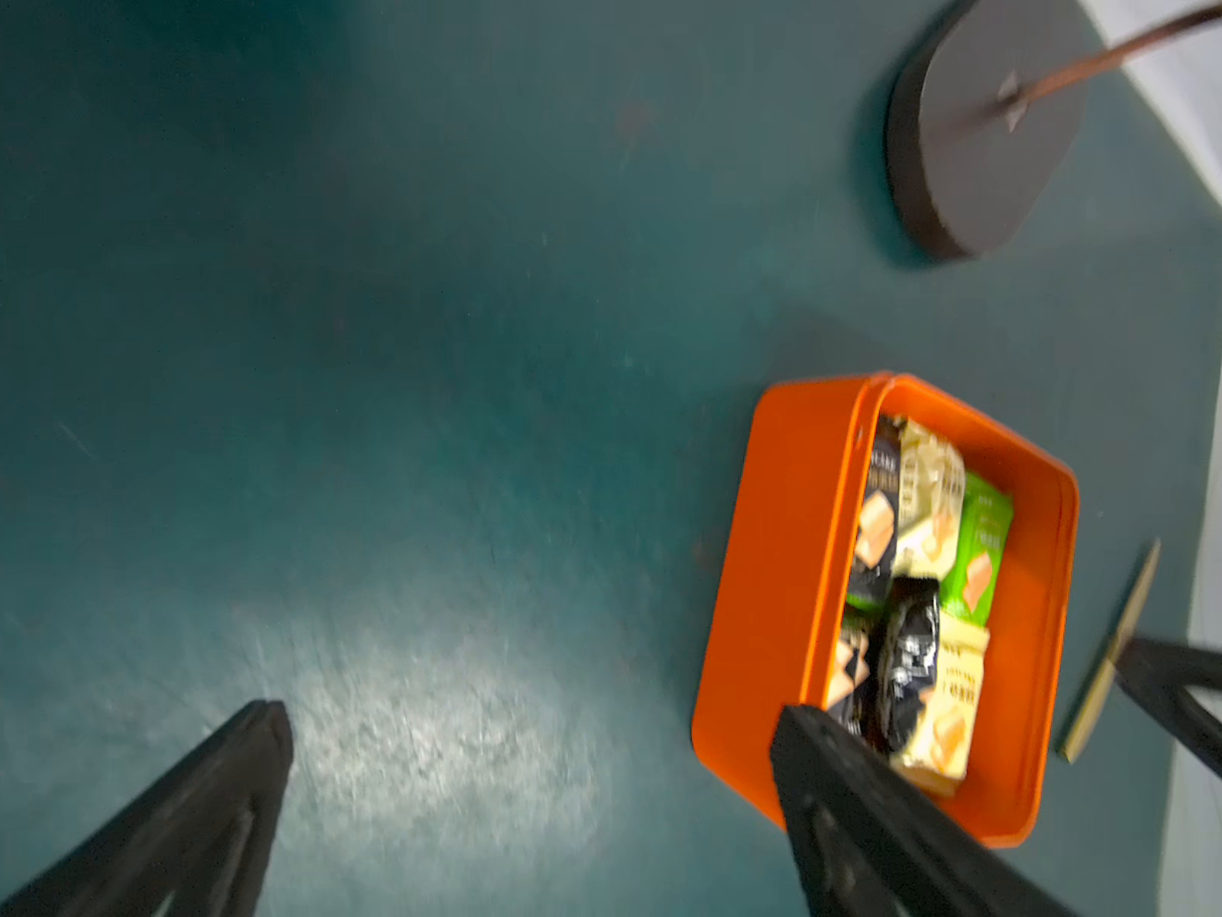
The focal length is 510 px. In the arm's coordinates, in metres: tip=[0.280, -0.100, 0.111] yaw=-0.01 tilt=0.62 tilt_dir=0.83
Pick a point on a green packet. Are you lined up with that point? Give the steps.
Green packet: pixel (966, 597)
Going straight down, the gripper lands at: (416, 591)
Offset right in the image ≈ 0.292 m
Offset up in the image ≈ -0.031 m
Image right, in the arm's axes = (cos(yaw), sin(yaw)) = (cos(-0.01), sin(-0.01)) = (1.000, -0.010)
Image up, in the arm's axes = (-sin(yaw), cos(yaw)) = (0.010, 1.000)
Move = offset right · image right + offset up · image up = 0.292 · (1.000, -0.010) + (-0.031) · (0.010, 1.000) = (0.292, -0.034) m
New position = tip + move = (0.280, -0.100) + (0.292, -0.034) = (0.572, -0.134) m
Distance to move = √(0.292² + (-0.034)²) = 0.294 m
Lined up (within 0.02 m)? 0.294 ≥ 0.02, so no
